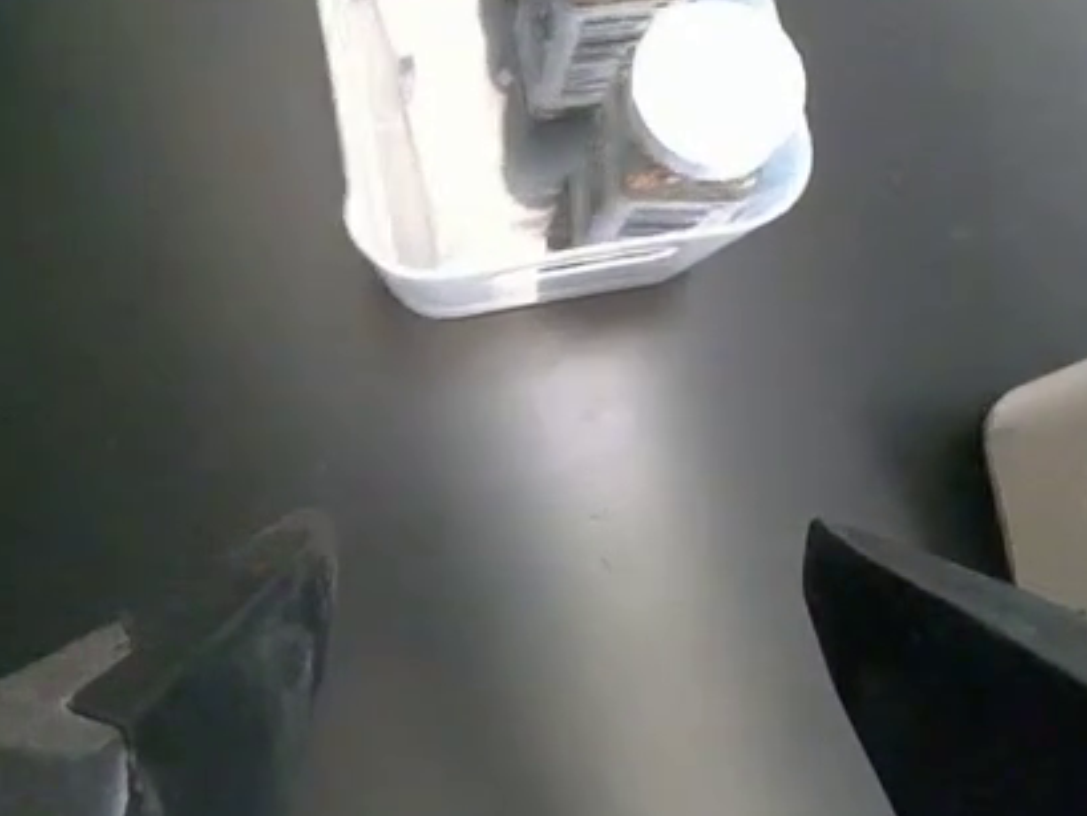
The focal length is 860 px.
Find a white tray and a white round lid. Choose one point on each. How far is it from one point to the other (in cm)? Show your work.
White tray: pixel (458, 168), depth ≈ 33.2 cm
White round lid: pixel (716, 62), depth ≈ 22.2 cm
Difference in the image plane ≈ 7.1 cm
Depth difference = 33.2 − 22.2 = 11.0 cm
Straight-line distance = √(difference in the image plane² + depth difference²) = √(7.1² + 11.0²) = 13.1 cm
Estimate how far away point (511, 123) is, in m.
0.337
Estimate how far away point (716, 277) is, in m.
0.335
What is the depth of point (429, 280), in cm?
25.2
